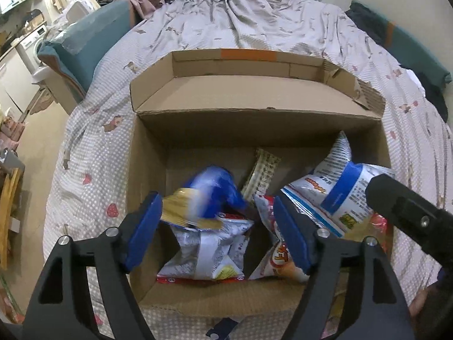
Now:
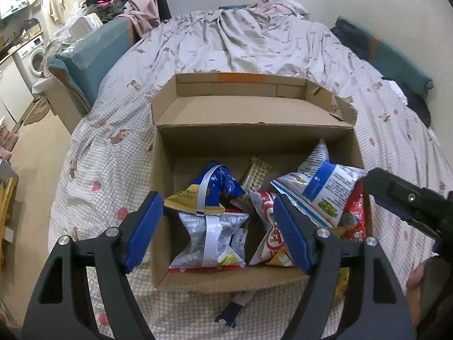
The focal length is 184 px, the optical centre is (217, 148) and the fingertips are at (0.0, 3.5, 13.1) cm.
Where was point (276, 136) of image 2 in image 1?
[289, 124]
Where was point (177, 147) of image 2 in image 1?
[168, 136]
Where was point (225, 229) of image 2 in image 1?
[223, 241]
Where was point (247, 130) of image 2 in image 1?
[252, 117]
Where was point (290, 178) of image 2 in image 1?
[306, 184]
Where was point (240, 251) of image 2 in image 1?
[239, 261]
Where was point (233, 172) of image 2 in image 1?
[236, 168]
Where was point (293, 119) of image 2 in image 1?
[309, 105]
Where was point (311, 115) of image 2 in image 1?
[330, 100]
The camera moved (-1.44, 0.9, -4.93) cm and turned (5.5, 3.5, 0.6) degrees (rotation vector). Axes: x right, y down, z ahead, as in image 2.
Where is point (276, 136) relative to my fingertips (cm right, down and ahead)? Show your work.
Same point in image 1: (289, 124)
Lens distortion: small
With the camera's turn undone = (289, 124) rotated by (-5.5, -3.5, -0.6) degrees = (276, 141)
Parallax in y = 141 − 136 = 5 px, too small to triangulate
Depth by eye ≈ 23.6 cm
Right of the camera ≈ 8.0 cm
Down from the camera ≈ -1.6 cm
From the fingertips = (right, down, depth) − fingertips = (8.0, -1.6, 23.6) − (0.0, 3.5, 13.1) = (8.0, -5.1, 10.5) cm
Would the fingertips close on that exact spot? no
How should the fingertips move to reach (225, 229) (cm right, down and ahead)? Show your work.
Same point in image 1: (223, 241)
Lens distortion: small
With the camera's turn undone = (223, 241) rotated by (-5.5, -3.5, -0.6) degrees = (213, 264)
Parallax in y = 264 − 229 = 35 px
Pixels from centre = 264 − 148 = 116 px
Depth = (focal length × move down − pixels from centre × move ahead) / parallax = (184 × 0.9 − 116 × (-4.93)) / 35 = (165.6 − (-571.88)) / 35 = 737.48 / 35 = 21.1 cm
Right of the camera ≈ 1.0 cm
Down from the camera ≈ 10.1 cm
From the fingertips = (right, down, depth) − fingertips = (1.0, 10.1, 21.1) − (0.0, 3.5, 13.1) = (1.0, 6.6, 8.0) cm
Would the fingertips close on that exact spot? no
